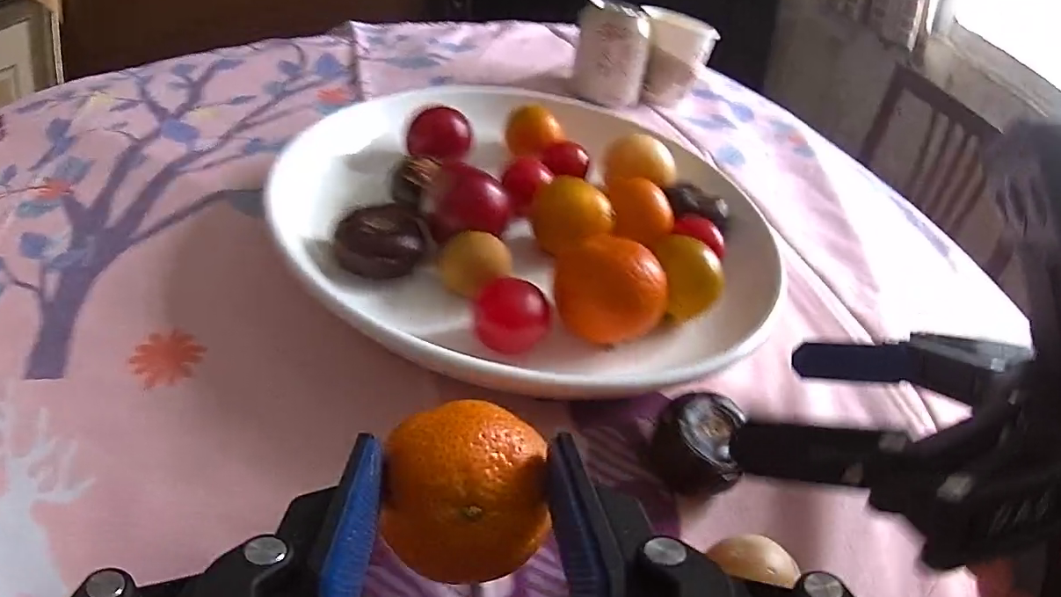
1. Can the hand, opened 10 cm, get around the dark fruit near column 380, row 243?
yes
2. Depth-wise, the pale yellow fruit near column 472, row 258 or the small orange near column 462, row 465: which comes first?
small orange
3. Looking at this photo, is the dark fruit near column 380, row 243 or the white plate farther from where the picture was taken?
white plate
